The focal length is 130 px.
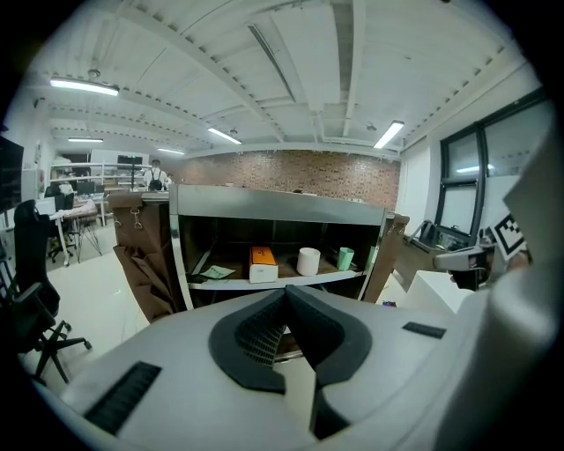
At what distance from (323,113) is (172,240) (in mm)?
3103

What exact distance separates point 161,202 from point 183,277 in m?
0.232

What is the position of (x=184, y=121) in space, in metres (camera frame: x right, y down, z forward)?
(-2.320, -2.448, 2.213)

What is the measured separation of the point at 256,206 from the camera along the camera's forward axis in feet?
1.090

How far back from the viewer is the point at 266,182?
12.899 feet

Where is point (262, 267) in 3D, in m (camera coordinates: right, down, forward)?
(-0.067, 0.135, 0.409)

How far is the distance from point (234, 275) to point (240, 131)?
13.551 feet

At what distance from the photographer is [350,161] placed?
10.640ft

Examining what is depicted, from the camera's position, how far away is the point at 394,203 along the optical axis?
122.33 inches

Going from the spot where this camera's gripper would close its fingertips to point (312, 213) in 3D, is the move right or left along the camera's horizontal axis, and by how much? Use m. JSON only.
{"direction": "right", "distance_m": 0.076}

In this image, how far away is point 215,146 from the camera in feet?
13.418

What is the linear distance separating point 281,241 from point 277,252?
0.176m

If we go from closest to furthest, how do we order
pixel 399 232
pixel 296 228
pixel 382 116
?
pixel 399 232, pixel 296 228, pixel 382 116

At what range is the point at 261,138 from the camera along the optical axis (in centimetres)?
363.3

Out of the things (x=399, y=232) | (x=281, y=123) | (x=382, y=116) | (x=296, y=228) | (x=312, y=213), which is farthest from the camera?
(x=281, y=123)

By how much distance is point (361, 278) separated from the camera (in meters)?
0.555

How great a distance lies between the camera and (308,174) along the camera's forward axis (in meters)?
3.599

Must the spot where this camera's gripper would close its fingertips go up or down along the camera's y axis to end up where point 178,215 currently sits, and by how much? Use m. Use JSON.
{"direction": "up", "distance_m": 0.078}

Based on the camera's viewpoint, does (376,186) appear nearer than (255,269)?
No

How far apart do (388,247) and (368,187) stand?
11.214 ft

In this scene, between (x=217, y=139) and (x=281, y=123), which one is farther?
(x=217, y=139)

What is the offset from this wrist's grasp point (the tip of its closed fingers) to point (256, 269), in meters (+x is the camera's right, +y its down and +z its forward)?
(-0.092, 0.087, 0.296)

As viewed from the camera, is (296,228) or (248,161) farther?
(248,161)

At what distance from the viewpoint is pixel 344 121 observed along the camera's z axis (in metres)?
2.233

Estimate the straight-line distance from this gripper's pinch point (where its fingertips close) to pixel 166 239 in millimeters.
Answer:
416

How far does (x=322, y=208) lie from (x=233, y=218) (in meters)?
0.548

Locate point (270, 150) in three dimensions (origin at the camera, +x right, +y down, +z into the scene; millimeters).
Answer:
(-403, -2282, 3729)
